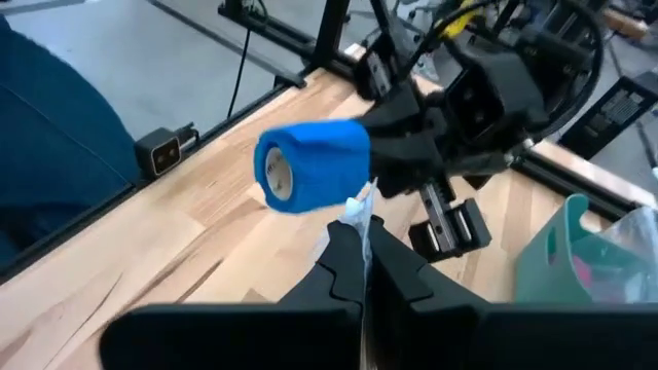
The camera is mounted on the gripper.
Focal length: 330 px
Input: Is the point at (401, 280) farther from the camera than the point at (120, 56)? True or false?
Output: False
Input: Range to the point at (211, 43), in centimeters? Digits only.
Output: 213.3
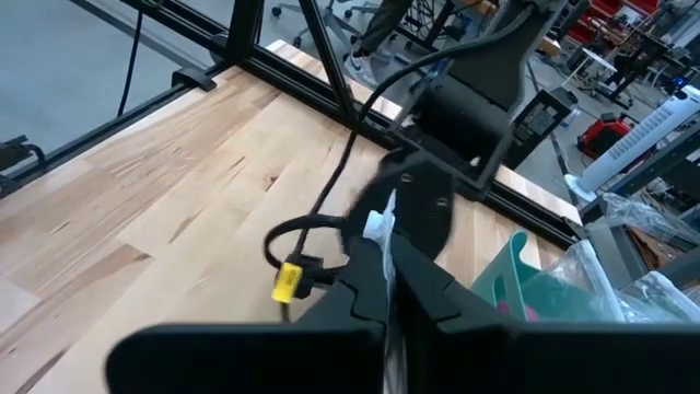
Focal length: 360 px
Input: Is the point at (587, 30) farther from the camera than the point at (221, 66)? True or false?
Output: True
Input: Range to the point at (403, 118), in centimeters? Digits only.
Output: 27.1
